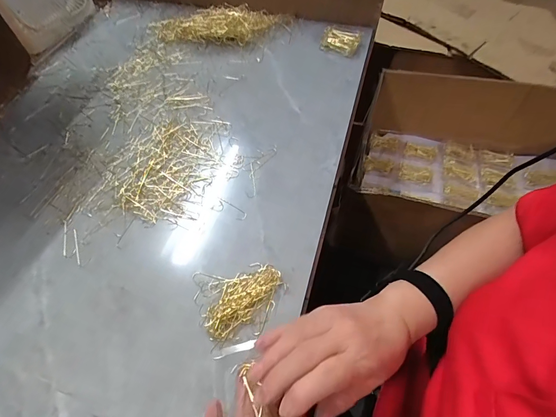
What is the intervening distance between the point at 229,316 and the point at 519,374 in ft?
0.80

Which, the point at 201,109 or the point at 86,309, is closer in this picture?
the point at 86,309

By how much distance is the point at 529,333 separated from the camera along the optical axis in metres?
0.22

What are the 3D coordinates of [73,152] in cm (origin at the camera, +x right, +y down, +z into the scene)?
(-31.0, -8.5, 50.0)

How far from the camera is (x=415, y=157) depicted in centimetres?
77.6

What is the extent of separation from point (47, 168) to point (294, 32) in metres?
0.52

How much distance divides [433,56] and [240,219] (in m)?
0.59

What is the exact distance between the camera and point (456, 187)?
72.9cm

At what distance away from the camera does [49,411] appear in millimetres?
310

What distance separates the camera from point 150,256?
395 mm

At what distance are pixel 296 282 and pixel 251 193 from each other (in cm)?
13.8

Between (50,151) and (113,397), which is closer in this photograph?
(113,397)

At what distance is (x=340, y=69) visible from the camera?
589 millimetres

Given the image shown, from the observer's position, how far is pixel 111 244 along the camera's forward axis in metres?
0.41

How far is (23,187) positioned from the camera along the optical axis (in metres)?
0.46

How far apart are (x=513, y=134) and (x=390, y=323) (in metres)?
0.68

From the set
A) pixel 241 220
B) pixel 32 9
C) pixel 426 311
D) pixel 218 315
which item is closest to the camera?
pixel 426 311

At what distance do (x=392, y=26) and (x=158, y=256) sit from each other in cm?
75.0

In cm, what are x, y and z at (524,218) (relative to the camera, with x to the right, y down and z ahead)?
(24.5, 1.0, 32.8)

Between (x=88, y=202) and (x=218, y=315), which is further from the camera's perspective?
(x=88, y=202)

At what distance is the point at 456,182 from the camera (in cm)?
73.7

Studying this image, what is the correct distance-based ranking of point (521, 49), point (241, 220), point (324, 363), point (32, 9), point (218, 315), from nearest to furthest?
point (324, 363), point (218, 315), point (241, 220), point (32, 9), point (521, 49)

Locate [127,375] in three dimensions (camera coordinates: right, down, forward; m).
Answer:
(-0.148, 0.165, 0.326)
